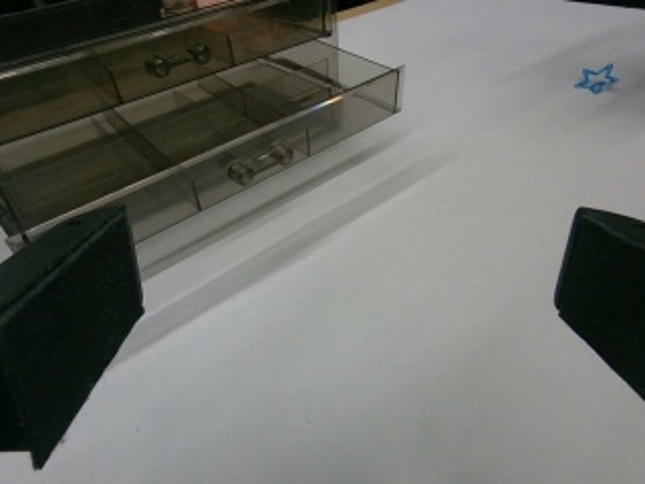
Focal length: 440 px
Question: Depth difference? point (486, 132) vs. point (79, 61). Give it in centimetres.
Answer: ~12.7 cm

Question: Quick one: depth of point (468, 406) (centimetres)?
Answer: ~17.0 cm

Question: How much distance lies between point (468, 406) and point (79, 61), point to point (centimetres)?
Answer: ~23.7 cm

